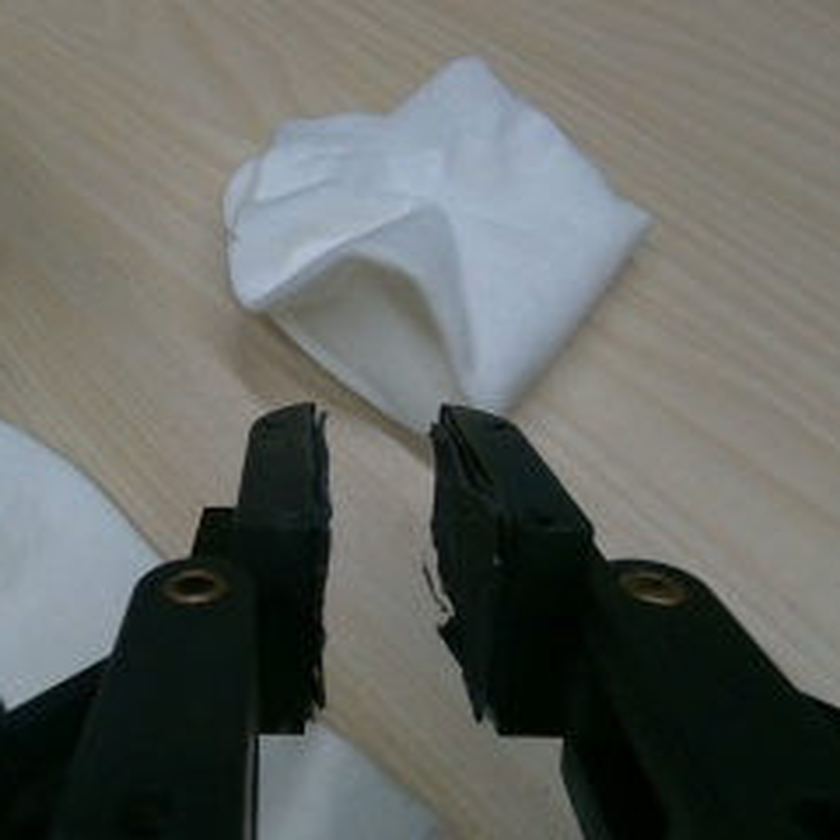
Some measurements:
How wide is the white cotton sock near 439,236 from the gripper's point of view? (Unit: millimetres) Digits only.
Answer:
89
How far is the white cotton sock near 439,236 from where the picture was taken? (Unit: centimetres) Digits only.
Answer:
17.1
